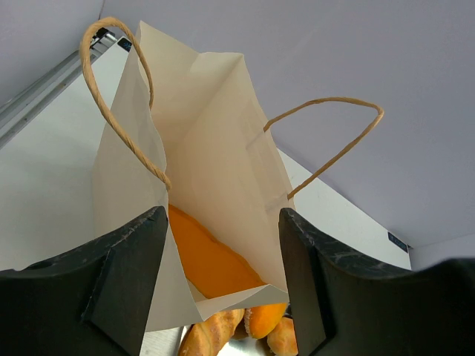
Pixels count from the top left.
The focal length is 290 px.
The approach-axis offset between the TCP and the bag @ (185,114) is 233 millimeters.
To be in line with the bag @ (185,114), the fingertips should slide 58 millimeters left.
